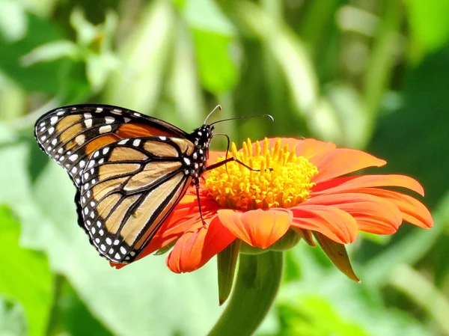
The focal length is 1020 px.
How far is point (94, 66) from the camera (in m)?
0.35
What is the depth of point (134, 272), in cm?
37.7
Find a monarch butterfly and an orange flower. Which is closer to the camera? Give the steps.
Monarch butterfly: at (124, 170), depth ≈ 31.7 cm
Orange flower: at (286, 201), depth ≈ 28.7 cm
Compare the depths: 28.7 < 31.7
Closer to the camera: orange flower
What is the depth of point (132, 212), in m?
0.31
